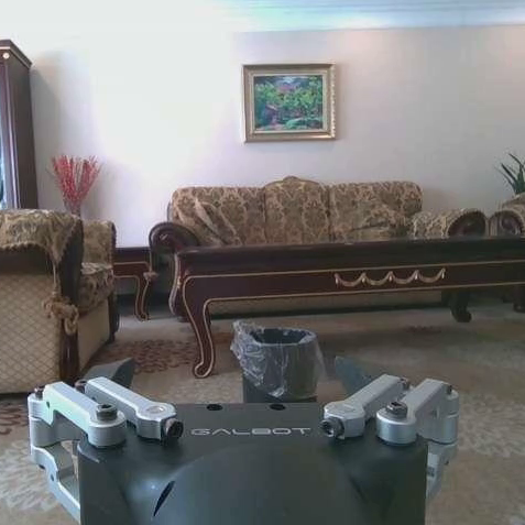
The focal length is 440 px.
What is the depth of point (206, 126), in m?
3.744
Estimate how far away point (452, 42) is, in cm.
379.4
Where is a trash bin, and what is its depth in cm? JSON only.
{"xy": [280, 359], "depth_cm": 119.2}
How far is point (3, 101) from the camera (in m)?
3.249
